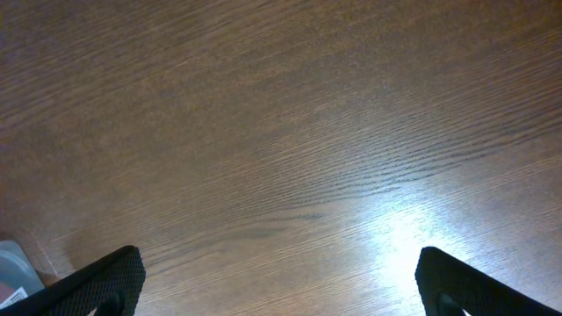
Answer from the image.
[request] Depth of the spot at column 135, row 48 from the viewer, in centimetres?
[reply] 22.9
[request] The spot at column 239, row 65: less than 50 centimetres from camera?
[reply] yes
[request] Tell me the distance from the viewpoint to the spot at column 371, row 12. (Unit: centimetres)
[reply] 22.5
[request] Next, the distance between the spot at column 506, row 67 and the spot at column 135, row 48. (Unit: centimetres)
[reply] 30.6
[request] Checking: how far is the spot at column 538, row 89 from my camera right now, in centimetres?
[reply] 24.1
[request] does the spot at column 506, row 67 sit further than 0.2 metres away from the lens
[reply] yes
